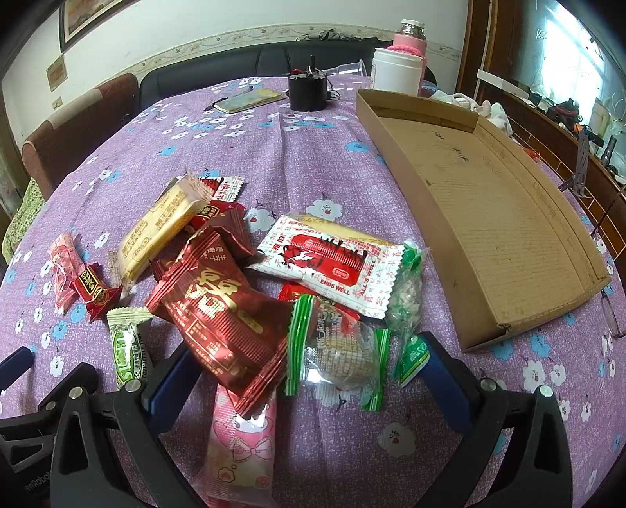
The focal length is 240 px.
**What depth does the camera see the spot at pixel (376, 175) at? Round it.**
Approx. 7 inches.

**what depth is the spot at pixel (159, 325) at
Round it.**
Approx. 4 inches.

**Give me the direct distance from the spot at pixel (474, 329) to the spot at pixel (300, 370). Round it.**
Approx. 3 inches.

